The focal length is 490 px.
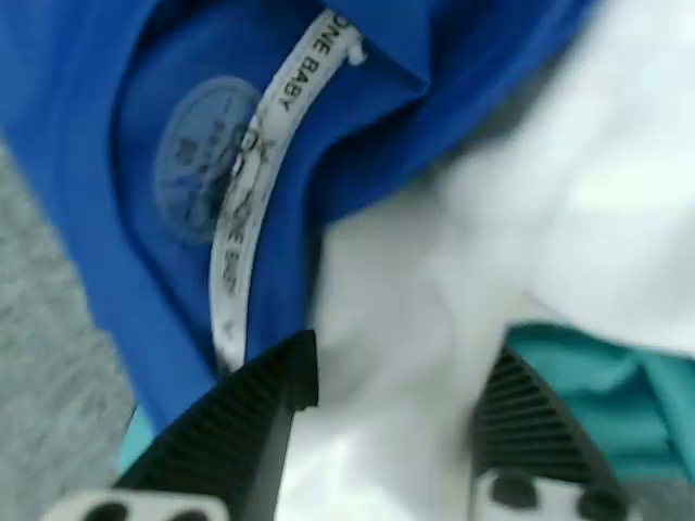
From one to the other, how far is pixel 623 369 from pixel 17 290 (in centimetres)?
21.4

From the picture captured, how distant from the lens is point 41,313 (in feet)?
0.613

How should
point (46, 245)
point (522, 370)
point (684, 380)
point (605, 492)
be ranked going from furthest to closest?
1. point (46, 245)
2. point (684, 380)
3. point (522, 370)
4. point (605, 492)

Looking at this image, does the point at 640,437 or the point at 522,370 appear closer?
the point at 522,370

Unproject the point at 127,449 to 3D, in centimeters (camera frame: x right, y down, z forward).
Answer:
(-8.5, 7.3, 19.2)

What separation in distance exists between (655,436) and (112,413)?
191 millimetres

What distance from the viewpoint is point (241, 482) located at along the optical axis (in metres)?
0.085

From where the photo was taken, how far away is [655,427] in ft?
0.500

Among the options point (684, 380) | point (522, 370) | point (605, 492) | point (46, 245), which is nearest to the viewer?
point (605, 492)

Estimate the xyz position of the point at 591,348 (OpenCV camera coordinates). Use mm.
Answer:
(75, 27, 151)

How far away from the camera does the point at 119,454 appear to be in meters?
0.195

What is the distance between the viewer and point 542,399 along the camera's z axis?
10.0 cm

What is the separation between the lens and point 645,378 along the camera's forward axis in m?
0.152

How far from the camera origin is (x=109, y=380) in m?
0.189

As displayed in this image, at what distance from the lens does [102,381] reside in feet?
0.621

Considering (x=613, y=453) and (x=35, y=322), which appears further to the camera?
(x=35, y=322)

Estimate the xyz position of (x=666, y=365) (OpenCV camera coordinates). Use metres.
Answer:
(0.096, 0.031, 0.147)

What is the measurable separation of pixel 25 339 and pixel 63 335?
1.6cm

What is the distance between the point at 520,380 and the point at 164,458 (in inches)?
2.90

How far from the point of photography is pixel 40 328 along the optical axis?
7.40 inches

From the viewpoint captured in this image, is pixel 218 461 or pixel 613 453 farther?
pixel 613 453

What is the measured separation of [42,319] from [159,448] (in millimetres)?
130

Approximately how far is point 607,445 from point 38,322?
0.679ft
